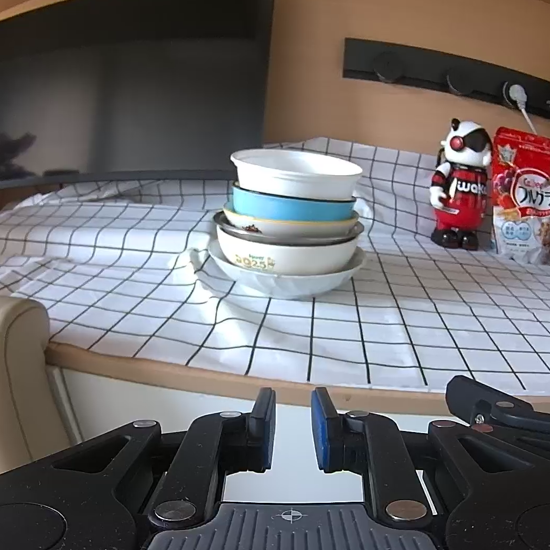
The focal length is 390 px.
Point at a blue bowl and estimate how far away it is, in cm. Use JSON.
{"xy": [291, 204], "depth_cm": 38.8}
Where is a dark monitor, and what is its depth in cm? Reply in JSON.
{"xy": [121, 102], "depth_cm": 62.9}
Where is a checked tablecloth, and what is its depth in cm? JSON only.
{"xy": [394, 322], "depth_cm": 40.4}
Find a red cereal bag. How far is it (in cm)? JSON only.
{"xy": [527, 201], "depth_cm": 63.2}
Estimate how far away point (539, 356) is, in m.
0.353
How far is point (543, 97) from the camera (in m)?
0.637
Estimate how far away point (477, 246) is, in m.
0.702
